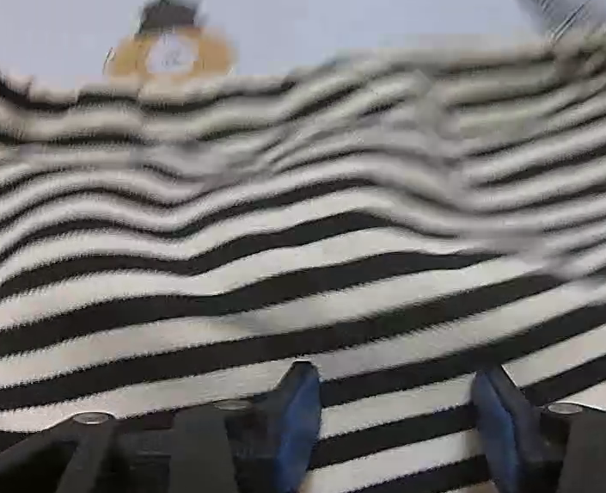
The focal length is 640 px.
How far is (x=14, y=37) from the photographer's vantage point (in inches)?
11.21

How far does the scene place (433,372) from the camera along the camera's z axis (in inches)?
6.26

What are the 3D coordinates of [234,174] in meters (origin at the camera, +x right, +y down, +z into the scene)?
(-0.022, -0.023, 0.205)

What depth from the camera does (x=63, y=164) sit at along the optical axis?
0.663 ft

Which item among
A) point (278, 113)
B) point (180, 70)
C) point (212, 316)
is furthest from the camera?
point (180, 70)

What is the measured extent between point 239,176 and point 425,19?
173mm

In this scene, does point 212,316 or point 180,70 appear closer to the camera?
point 212,316

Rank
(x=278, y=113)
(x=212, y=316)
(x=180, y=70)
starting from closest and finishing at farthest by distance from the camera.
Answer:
(x=212, y=316), (x=278, y=113), (x=180, y=70)

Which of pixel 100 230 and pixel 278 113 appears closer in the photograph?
pixel 100 230

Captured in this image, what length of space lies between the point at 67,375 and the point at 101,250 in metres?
0.04

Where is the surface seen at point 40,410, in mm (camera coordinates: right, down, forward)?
(-67, 41, 148)

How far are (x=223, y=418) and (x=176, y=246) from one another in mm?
88

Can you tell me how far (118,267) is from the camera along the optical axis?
0.568ft

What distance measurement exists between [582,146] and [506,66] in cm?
4.6

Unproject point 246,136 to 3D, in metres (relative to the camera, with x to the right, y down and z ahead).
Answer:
(-0.020, -0.038, 0.220)

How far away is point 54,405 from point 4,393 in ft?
0.05

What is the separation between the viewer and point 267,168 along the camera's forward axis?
0.674 ft

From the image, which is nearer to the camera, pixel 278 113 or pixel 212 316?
pixel 212 316

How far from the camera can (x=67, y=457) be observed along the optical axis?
0.09m

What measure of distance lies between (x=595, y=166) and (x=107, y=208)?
17.2 centimetres

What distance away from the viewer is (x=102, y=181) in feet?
0.64

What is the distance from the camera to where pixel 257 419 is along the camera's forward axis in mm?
108

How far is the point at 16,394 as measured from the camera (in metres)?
0.15
